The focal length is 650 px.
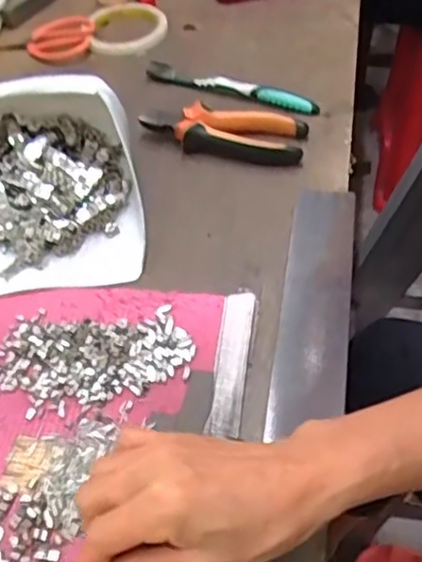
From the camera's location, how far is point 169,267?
504 mm

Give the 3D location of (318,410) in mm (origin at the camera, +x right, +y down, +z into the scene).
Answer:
(69, 84, 413)

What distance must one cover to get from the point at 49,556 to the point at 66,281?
21.1cm

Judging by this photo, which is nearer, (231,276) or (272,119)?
(231,276)

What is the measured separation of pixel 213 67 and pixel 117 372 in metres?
0.399

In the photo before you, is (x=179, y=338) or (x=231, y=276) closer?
(x=179, y=338)

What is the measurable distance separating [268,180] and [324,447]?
0.944 feet

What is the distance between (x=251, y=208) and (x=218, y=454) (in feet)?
0.871

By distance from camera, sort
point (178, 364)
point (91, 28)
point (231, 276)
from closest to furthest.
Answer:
point (178, 364), point (231, 276), point (91, 28)

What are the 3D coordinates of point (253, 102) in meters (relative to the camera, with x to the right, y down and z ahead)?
(0.042, -0.176, 0.633)

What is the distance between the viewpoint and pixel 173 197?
1.815 feet

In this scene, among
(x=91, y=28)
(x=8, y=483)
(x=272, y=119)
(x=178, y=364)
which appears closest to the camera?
(x=8, y=483)

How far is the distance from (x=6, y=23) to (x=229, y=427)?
0.591m

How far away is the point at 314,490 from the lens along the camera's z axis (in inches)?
12.20

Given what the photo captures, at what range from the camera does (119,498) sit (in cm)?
31.6

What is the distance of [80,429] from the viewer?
409 millimetres

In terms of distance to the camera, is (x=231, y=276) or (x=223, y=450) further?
(x=231, y=276)

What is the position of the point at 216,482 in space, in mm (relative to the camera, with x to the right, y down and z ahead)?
(3, 95, 303)

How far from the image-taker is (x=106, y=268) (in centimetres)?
50.9

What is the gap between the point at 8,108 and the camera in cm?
55.7

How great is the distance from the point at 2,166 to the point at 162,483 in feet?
1.100

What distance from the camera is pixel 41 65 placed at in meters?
0.721

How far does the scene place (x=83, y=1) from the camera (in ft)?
2.668
